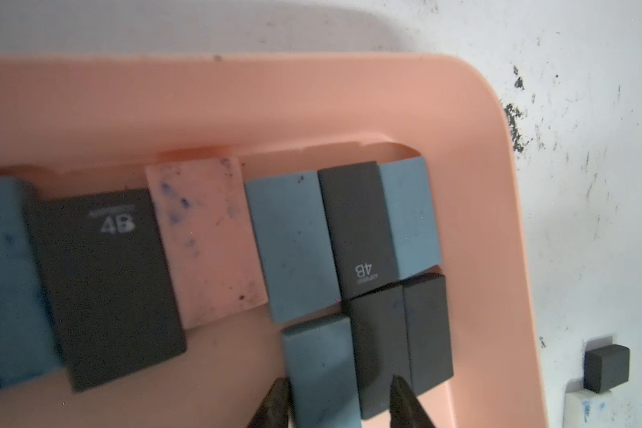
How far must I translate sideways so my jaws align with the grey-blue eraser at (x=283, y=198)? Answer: The off-center distance of the grey-blue eraser at (x=283, y=198) from the gripper centerline is 19 mm left.
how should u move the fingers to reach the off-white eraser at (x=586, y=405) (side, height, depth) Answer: From the current fingertip position, the off-white eraser at (x=586, y=405) is reached by moving 165 mm right, 88 mm down and 51 mm forward.
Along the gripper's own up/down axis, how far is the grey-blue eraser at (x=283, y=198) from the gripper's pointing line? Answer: On the wrist cam picture, the grey-blue eraser at (x=283, y=198) is away from where the fingers aim, vertically, by 58 mm up.
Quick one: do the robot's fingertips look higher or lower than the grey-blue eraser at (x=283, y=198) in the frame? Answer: The robot's fingertips are lower in the frame.
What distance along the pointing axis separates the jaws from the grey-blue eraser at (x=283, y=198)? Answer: Looking down the gripper's axis, the fingertips are behind the grey-blue eraser at (x=283, y=198) by 22 mm.
